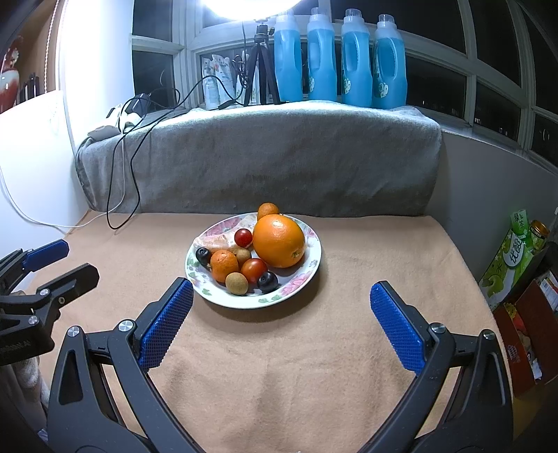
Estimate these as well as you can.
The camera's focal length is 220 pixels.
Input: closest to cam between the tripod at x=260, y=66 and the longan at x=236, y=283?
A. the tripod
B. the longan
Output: B. the longan
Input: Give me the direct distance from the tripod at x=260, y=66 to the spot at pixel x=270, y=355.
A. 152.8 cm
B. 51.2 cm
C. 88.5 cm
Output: B. 51.2 cm
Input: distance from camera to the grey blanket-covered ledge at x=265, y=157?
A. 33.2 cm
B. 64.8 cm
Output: A. 33.2 cm
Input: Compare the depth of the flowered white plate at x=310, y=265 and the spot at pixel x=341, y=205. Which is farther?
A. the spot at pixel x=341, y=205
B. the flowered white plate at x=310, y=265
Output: A. the spot at pixel x=341, y=205
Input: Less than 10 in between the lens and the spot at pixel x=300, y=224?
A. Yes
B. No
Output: B. No
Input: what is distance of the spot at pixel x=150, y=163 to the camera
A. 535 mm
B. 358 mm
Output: B. 358 mm
